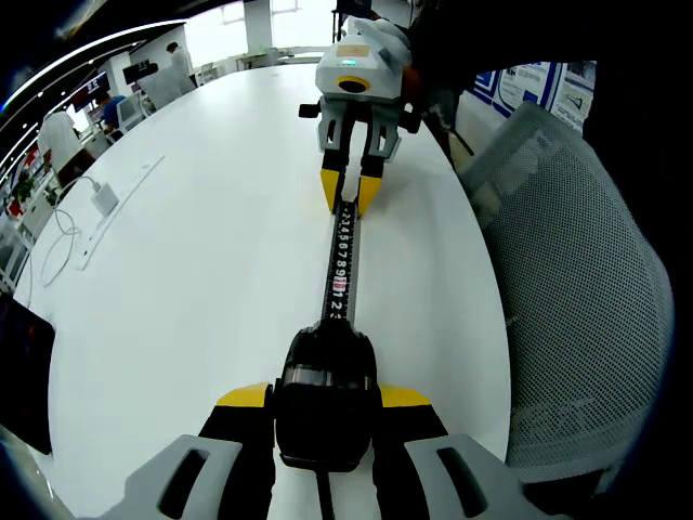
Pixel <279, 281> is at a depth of 21 cm.
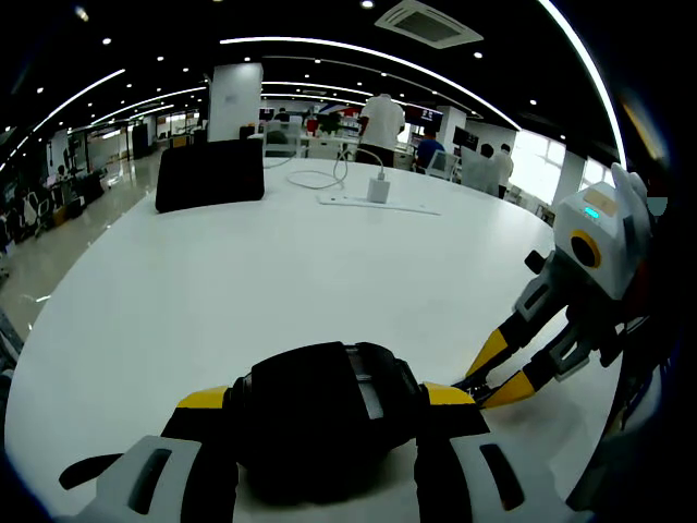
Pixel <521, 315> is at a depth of 14 cm.
